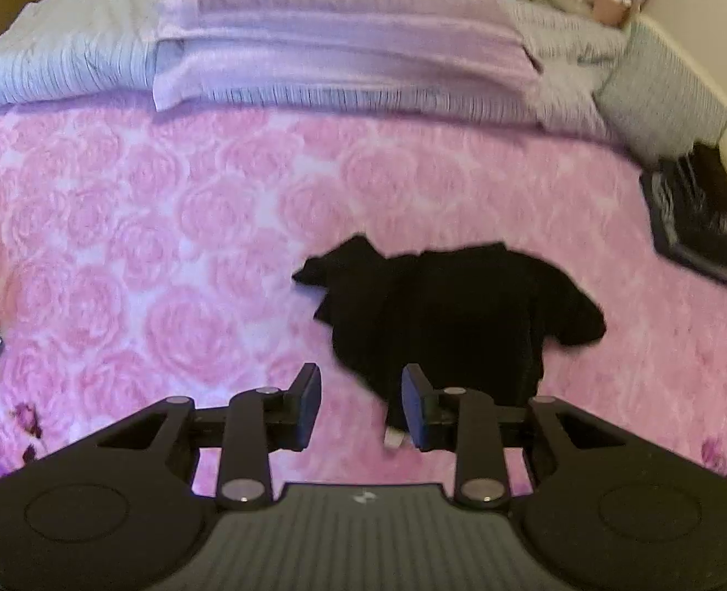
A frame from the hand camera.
What's nearer the camera in this picture, the black garment located at (458, 304) or pixel (362, 226)?
Answer:
the black garment located at (458, 304)
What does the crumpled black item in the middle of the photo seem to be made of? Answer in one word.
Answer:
Fabric
Using depth, how far is pixel (590, 158) from pixel (137, 109)?
Answer:
about 1005 millimeters
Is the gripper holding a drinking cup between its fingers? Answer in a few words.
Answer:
No, it isn't
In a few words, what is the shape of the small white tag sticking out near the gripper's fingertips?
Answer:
Small and roughly rectangular
Quick one: pixel (53, 435) or the pink rose-patterned bedspread located at (155, 233), which is farther out from the camera?
Answer:
the pink rose-patterned bedspread located at (155, 233)
How far does the camera sit from pixel (590, 158)?
Answer:
about 854 millimeters
